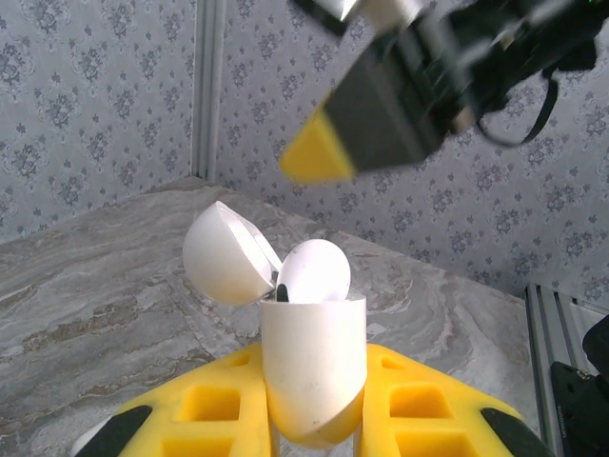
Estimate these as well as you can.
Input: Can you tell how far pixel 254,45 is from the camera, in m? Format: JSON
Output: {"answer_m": 0.739}
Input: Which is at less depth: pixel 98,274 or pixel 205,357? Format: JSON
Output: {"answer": "pixel 205,357"}
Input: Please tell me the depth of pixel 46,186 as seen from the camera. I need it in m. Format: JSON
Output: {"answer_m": 0.570}
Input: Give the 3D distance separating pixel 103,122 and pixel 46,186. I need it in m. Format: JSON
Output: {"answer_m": 0.139}
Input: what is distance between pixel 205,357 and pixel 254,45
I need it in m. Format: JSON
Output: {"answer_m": 0.605}
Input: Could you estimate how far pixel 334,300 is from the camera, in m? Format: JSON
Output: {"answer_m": 0.072}
